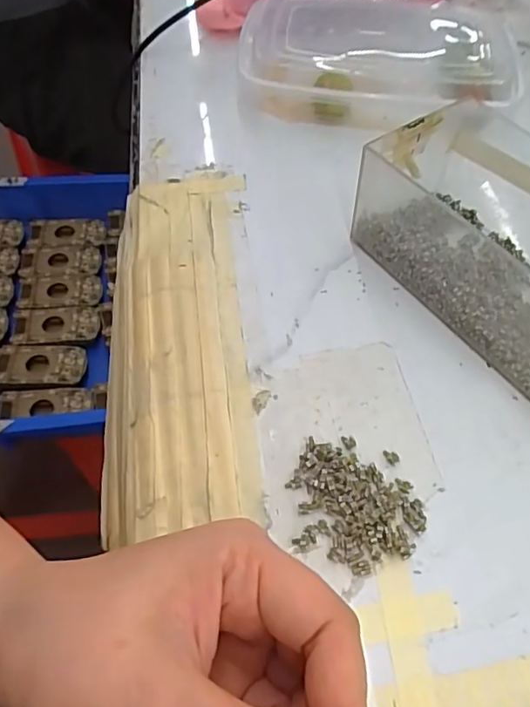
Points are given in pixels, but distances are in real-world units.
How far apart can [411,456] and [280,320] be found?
0.355ft

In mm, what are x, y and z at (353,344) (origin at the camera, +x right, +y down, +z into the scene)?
(52, -5, 309)

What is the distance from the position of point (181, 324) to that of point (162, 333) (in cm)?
1.2

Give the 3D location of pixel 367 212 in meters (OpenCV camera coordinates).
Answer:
(0.065, -0.090, 0.338)

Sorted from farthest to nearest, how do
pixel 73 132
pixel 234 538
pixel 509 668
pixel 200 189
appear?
pixel 73 132
pixel 200 189
pixel 509 668
pixel 234 538

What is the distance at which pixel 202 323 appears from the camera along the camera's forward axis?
30.6 centimetres

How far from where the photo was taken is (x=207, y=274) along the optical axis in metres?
0.328

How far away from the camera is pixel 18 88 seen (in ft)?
2.552

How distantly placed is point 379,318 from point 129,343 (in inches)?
5.84

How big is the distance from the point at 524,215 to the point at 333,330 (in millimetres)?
172

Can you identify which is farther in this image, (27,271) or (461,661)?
(27,271)

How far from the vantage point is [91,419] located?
532mm

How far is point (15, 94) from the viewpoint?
0.786 m

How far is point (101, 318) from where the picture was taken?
658 mm

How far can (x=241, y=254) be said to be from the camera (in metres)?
0.348

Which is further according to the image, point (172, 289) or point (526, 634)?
point (172, 289)

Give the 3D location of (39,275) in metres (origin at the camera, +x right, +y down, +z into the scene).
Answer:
(-0.285, -0.098, 0.683)

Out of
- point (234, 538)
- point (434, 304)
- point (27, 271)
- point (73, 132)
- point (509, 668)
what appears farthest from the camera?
point (73, 132)

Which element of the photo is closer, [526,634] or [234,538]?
[234,538]

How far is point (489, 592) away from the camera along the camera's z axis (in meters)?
0.237

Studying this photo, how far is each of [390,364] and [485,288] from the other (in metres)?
0.075

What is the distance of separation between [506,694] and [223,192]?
0.325 m

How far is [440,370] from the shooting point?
0.979ft
